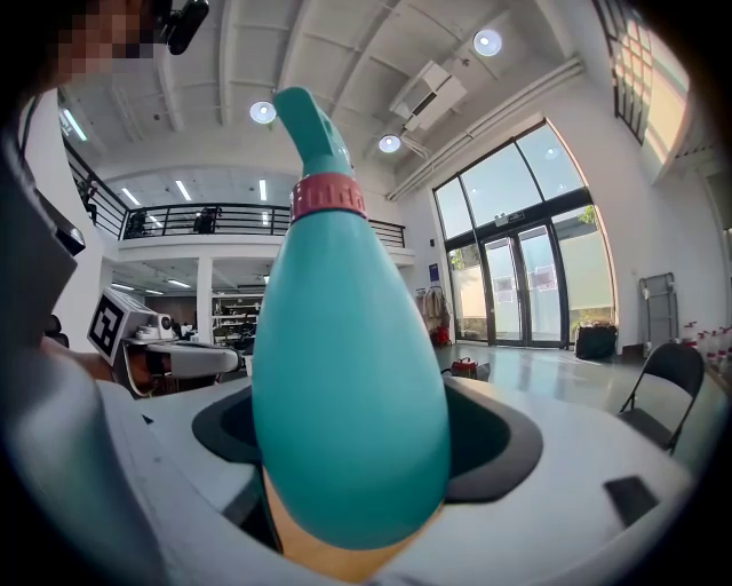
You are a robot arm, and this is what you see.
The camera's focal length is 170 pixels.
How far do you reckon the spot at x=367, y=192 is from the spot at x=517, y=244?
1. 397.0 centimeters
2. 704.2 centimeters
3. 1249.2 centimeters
1.
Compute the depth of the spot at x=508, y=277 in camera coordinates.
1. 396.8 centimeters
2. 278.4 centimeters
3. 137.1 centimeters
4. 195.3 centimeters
2.
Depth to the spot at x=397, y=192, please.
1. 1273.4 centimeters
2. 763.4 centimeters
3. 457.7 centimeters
3.
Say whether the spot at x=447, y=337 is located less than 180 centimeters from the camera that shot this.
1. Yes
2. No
2.
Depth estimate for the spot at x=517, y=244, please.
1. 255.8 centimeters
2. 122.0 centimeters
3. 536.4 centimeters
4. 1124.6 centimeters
1.
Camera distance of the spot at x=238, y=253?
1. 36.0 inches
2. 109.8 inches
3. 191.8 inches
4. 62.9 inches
2.
